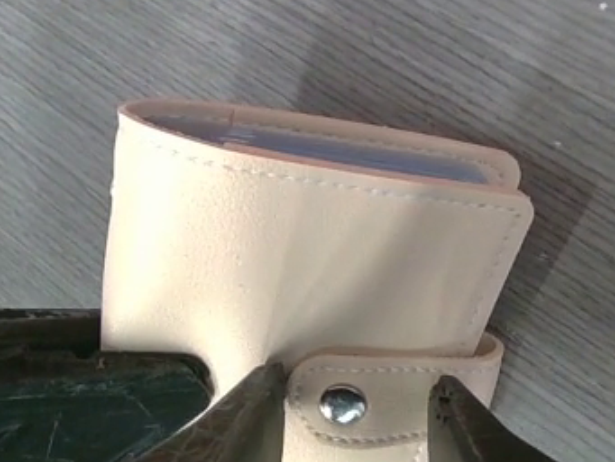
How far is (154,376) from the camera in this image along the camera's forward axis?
0.461 feet

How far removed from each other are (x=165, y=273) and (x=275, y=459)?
0.041 m

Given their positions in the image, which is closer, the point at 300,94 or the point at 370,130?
the point at 370,130

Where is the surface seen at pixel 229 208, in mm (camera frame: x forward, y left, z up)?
(125, 13, 4)

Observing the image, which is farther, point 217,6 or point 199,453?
point 217,6

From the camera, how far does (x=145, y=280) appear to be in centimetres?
13.4

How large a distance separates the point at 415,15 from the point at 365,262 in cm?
5.5

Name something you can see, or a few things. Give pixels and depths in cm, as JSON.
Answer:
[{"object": "card holder", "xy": [311, 257], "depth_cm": 13.0}]

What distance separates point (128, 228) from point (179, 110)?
0.074 feet

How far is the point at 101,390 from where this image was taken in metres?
0.136

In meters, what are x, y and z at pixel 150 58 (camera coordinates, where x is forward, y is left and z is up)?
(0.194, 0.041, 0.045)

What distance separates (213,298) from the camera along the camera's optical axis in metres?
0.135

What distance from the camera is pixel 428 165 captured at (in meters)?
0.137

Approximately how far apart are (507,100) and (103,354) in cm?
9.5

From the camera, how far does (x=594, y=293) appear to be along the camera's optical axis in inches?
5.44

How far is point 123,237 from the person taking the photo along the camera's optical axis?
0.131 m

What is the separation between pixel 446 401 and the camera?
4.77 inches
